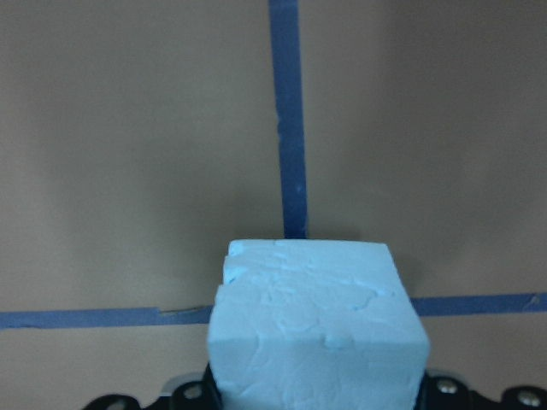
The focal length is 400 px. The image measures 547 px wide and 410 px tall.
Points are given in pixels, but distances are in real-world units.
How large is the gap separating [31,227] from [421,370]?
0.510ft

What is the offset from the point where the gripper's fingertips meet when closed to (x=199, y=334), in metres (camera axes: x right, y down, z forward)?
(-0.047, 0.001, 0.020)

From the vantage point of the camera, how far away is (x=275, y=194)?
15.4 cm

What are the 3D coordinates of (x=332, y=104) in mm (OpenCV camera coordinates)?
(20, -36, 140)

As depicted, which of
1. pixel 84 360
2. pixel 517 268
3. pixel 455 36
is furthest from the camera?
pixel 84 360

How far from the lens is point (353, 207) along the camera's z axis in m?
0.155

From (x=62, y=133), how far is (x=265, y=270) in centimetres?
9.1

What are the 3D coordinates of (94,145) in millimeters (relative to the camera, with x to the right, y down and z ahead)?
(-68, -23, 149)

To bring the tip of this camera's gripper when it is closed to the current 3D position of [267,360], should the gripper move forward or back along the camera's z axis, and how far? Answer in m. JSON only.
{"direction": "back", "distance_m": 0.050}

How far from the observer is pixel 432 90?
0.450 ft

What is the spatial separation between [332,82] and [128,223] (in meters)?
0.097

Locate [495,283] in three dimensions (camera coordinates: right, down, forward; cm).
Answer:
(9.1, 3.2, 16.5)

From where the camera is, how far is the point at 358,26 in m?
0.130

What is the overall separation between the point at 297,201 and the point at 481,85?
0.249 feet

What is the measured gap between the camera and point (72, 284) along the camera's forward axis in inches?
6.81

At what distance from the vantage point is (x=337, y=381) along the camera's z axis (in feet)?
0.365

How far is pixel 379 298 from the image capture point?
0.124 meters

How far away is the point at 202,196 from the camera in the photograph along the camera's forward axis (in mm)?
155

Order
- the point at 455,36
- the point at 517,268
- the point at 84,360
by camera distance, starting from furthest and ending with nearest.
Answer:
the point at 84,360, the point at 517,268, the point at 455,36

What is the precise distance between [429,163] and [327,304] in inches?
2.63

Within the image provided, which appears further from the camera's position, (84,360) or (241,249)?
(84,360)

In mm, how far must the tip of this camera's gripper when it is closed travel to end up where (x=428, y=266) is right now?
60

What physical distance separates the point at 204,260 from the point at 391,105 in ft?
0.313

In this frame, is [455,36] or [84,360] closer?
[455,36]

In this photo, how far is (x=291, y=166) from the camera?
14.9 centimetres

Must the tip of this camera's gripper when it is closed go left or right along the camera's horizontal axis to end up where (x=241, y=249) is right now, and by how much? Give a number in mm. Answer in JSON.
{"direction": "left", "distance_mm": 25}

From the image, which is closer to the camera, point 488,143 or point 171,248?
point 488,143
